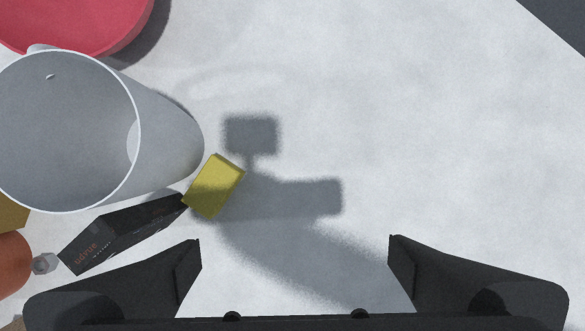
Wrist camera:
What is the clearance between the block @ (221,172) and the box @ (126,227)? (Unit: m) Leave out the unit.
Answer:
0.006
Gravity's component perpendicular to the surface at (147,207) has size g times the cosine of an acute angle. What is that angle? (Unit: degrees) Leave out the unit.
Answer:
90
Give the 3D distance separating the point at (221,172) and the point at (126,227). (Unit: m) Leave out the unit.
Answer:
0.089
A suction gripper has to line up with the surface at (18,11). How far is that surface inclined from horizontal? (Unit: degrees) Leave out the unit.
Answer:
50
